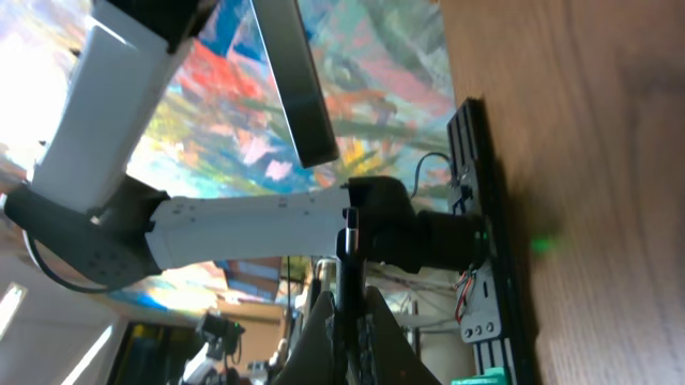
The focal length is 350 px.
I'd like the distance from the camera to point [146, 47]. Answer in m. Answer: Approximately 0.228m
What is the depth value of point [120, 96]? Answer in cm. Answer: Approximately 24.4cm
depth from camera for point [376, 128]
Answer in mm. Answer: Approximately 1104mm
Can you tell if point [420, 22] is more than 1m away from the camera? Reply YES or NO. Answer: NO
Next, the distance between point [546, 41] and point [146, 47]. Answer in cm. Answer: Approximately 37.1cm
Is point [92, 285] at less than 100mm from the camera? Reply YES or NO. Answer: NO
